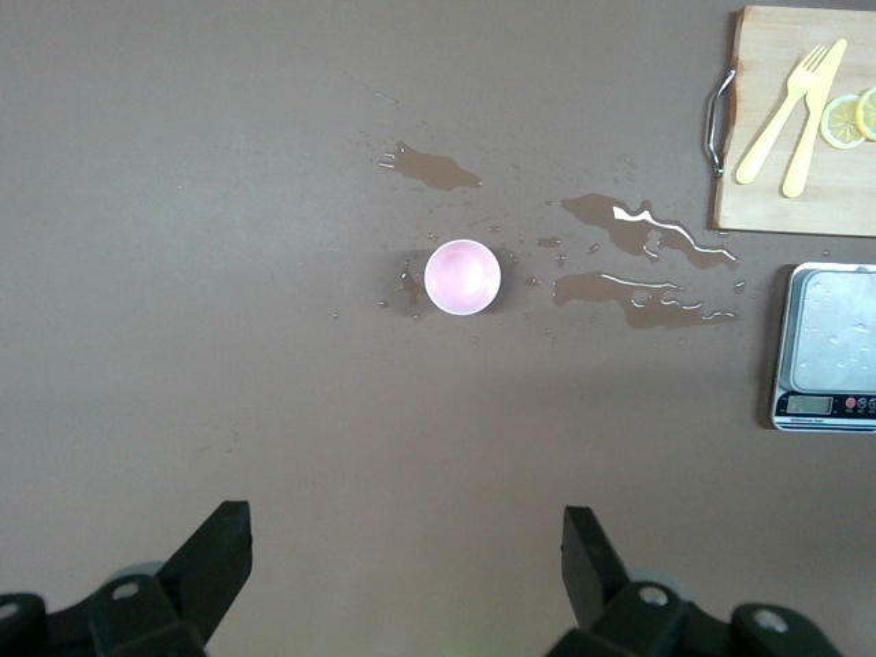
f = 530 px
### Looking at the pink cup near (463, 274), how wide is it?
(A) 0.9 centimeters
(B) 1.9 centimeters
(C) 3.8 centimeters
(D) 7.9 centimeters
(D) 7.9 centimeters

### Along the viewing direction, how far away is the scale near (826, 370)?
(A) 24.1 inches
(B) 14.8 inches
(A) 24.1 inches

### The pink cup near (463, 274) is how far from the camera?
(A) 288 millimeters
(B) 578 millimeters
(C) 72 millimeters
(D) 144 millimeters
(B) 578 millimeters

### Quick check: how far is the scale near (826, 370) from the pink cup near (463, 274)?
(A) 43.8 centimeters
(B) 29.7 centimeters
(A) 43.8 centimeters

